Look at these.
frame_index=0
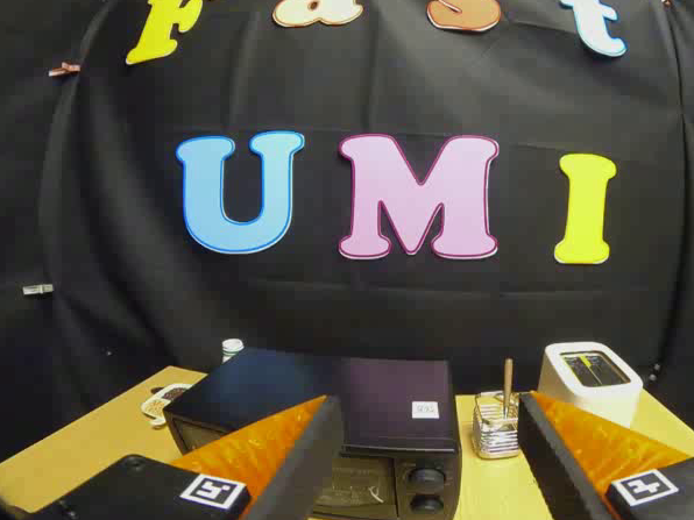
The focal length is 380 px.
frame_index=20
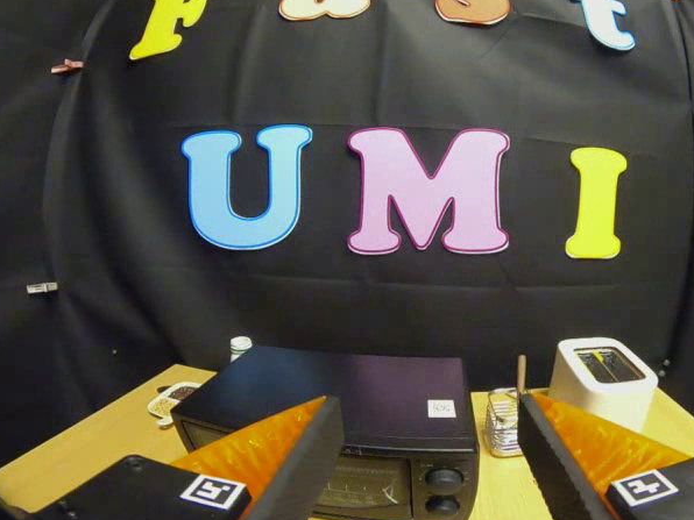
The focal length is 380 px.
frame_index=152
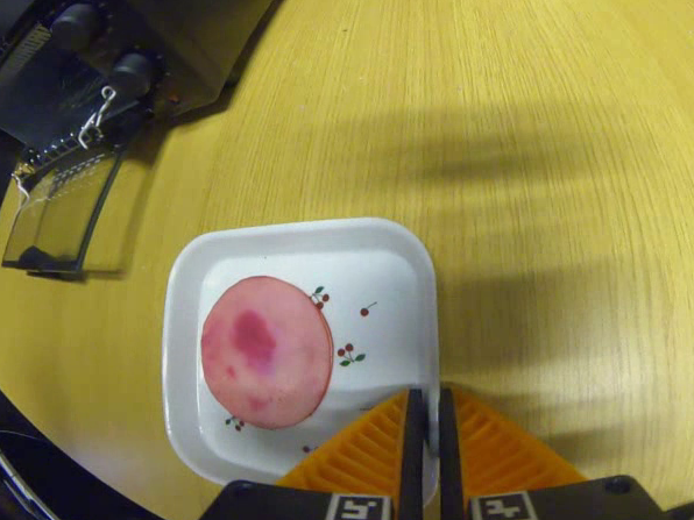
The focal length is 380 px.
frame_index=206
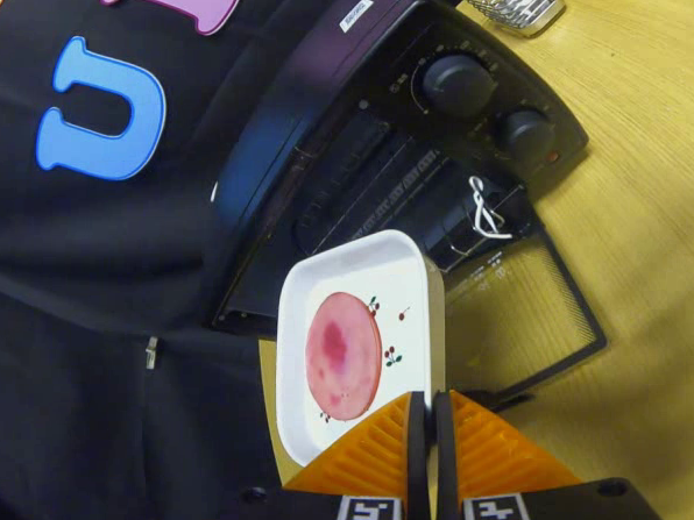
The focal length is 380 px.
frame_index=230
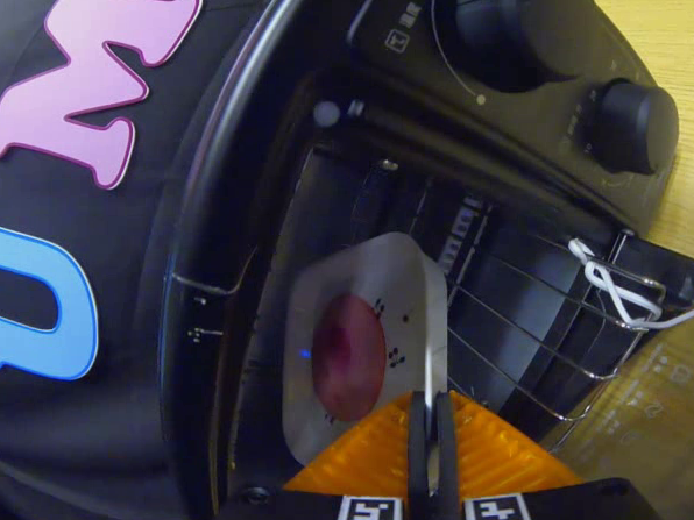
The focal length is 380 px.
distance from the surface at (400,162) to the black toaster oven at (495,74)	3.2cm
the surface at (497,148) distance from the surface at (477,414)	10.0cm
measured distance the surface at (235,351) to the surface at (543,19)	10.4cm
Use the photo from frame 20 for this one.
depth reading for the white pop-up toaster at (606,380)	41.7cm
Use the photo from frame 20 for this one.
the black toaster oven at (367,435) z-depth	33.1cm
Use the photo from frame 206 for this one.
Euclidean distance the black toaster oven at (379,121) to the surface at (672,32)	28.4cm
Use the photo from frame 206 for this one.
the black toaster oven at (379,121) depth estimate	19.4cm
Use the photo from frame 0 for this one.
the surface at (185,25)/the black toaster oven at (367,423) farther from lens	The surface at (185,25)
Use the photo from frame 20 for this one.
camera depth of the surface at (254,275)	87.6cm
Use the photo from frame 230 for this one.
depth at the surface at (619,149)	9.2cm
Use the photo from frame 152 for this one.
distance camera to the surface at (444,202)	17.8cm
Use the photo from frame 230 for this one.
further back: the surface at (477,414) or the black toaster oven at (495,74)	The surface at (477,414)
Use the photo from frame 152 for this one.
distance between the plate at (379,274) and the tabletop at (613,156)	13.6cm
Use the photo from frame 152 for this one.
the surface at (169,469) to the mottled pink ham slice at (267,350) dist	13.9cm
